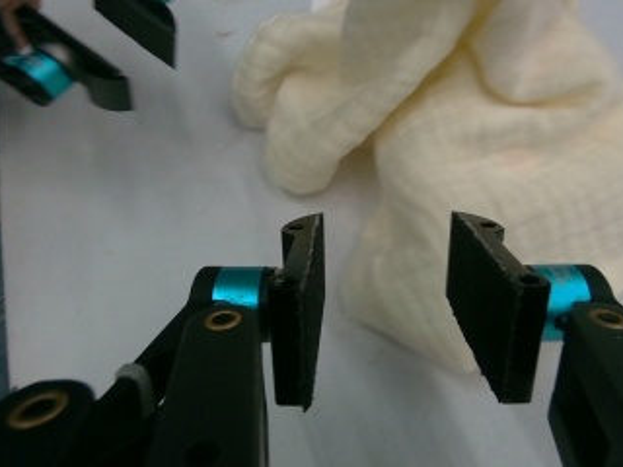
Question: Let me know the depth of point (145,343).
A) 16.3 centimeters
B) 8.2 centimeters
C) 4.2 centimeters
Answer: A) 16.3 centimeters

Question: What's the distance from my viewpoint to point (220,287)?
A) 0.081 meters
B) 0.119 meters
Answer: A) 0.081 meters

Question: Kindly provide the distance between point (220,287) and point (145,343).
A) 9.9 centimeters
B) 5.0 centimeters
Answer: A) 9.9 centimeters

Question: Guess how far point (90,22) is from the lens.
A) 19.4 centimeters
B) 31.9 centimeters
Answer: B) 31.9 centimeters

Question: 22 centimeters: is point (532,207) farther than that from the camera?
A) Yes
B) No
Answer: B) No

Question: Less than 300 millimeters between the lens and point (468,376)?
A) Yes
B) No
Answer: A) Yes

